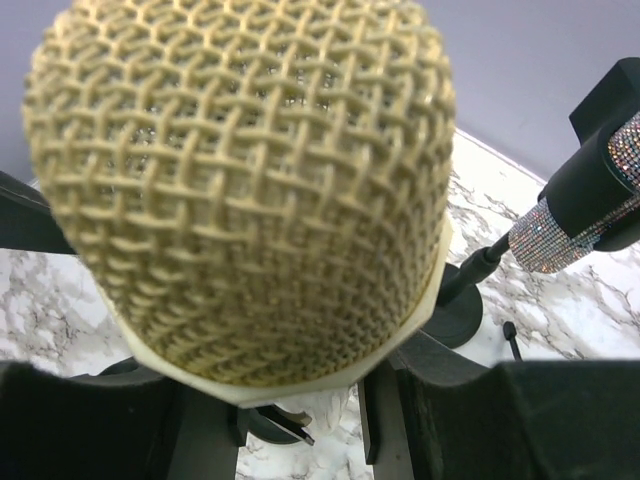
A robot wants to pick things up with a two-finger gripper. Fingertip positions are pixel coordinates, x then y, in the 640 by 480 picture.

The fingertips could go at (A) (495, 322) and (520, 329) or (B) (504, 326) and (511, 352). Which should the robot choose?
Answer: A

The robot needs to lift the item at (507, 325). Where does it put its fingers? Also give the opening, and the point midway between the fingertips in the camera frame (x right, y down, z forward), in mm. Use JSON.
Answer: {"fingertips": [[495, 336], [520, 341]], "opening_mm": 30, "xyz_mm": [218, 114, 460]}

